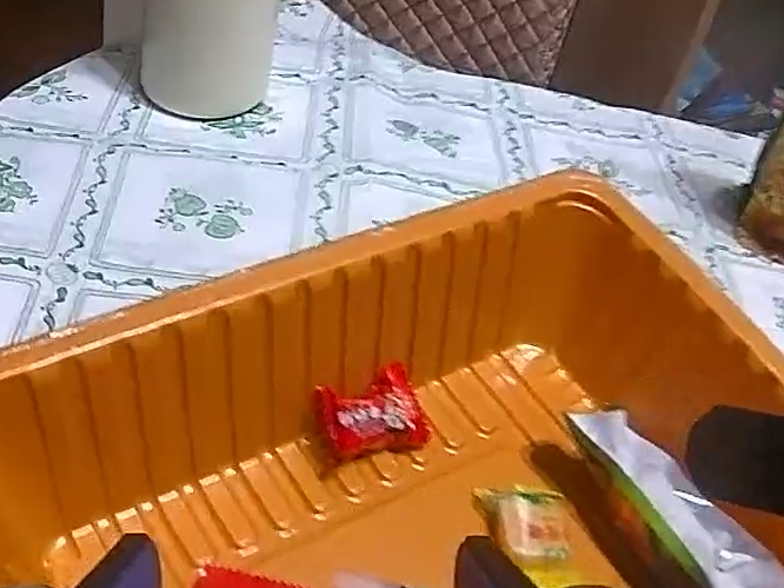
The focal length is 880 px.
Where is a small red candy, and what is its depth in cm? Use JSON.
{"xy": [371, 420], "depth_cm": 29.4}
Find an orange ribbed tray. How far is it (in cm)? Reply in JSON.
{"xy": [218, 302], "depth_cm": 25.8}
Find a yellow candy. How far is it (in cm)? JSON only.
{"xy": [530, 522], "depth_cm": 28.3}
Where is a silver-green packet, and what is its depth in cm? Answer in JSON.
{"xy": [659, 502], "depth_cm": 27.8}
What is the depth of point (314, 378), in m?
0.294
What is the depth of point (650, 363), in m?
0.316
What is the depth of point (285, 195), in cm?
38.9
